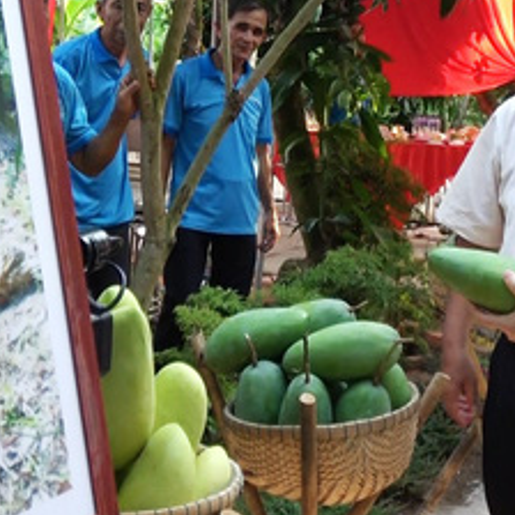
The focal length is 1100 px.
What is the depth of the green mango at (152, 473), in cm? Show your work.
Edges: (158, 427), (158, 509)
Actual size ≈ 7.9 cm
Size in pixels = 509 - 427 = 82 px
Depth = focal length × actual size / size in pixels = 1100 × 7.9 / 82 = 106.0 cm
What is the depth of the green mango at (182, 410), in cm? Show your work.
Edges: (195, 369), (194, 448)
Actual size ≈ 8.6 cm
Size in pixels = √((195 - 194)² + (448 - 369)²) = 79 px
Depth = focal length × actual size / size in pixels = 1100 × 8.6 / 79 = 119.7 cm
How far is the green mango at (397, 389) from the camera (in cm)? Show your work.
Edges: (386, 369), (409, 402)
Actual size ≈ 6.2 cm
Size in pixels = √((409 - 386)² + (402 - 369)²) = 40 px
Depth = focal length × actual size / size in pixels = 1100 × 6.2 / 40 = 170.5 cm
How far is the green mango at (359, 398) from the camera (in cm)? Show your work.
Edges: (334, 406), (391, 406)
Actual size ≈ 8.7 cm
Size in pixels = 391 - 334 = 57 px
Depth = focal length × actual size / size in pixels = 1100 × 8.7 / 57 = 167.9 cm
